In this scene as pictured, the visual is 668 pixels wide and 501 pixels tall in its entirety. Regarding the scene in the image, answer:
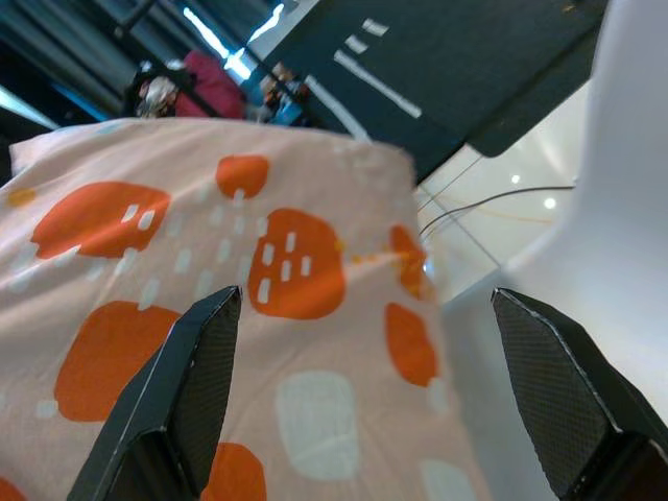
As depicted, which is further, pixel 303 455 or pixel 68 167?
pixel 68 167

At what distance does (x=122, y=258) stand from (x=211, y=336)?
0.153 m

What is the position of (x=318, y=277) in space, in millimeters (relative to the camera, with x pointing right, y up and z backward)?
(-11, -21, -265)

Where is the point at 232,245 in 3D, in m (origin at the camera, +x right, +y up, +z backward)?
(-0.062, -0.001, -0.249)

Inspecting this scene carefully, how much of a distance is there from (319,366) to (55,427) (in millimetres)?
119

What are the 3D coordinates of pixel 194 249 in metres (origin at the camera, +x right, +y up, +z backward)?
(-0.079, -0.003, -0.234)

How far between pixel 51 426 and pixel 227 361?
0.104 metres

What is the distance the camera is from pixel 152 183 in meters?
0.257

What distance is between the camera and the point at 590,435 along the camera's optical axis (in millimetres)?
71

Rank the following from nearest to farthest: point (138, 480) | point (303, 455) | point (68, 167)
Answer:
point (138, 480), point (303, 455), point (68, 167)

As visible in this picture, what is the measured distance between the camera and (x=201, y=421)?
0.080 m

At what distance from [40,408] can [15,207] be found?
0.461 feet

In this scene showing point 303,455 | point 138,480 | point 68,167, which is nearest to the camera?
point 138,480

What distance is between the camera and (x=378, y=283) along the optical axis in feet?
0.911

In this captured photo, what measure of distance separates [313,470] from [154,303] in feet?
0.357

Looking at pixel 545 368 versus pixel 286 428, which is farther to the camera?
pixel 286 428

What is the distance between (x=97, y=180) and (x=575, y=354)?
0.268 m

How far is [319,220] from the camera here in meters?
0.294

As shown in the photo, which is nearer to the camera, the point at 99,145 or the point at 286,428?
the point at 286,428

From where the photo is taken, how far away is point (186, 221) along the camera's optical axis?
0.242 m

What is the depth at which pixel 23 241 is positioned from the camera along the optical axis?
0.715ft

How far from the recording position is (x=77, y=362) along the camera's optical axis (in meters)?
0.176

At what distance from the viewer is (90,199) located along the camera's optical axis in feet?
0.795
